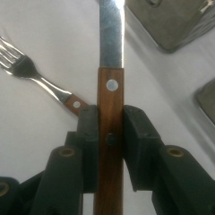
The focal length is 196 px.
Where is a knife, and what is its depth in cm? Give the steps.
Pixel: (109, 117)
Endpoints: (98, 107), (123, 107)
Span in pixels = 123 - 98 = 25 px
Physical span ≈ 1.1 cm
Distance from the camera = focal length × physical span / span in pixels = 196 × 1.1 / 25 = 8.6 cm
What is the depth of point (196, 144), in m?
0.174
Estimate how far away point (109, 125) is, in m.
0.084
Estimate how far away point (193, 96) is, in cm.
18.6
